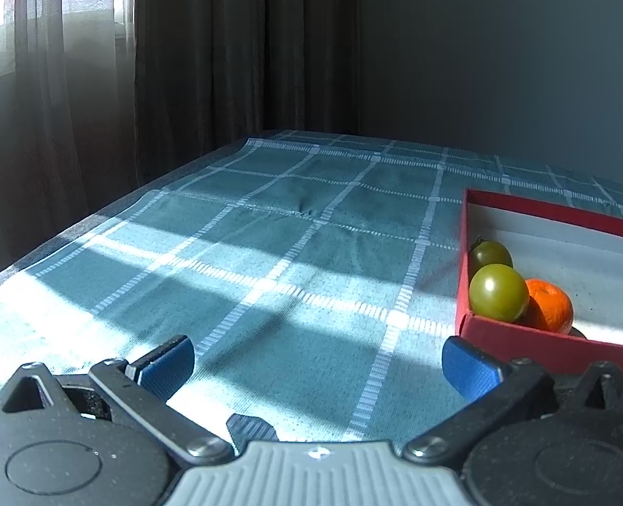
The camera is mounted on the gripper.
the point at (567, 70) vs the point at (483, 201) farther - the point at (567, 70)
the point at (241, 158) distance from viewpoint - 517 mm
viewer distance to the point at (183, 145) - 828 mm
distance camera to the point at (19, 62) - 462 mm
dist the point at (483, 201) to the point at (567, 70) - 905 mm
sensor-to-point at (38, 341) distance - 188 mm
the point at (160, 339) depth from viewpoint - 199 mm
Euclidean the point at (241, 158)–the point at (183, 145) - 388 mm
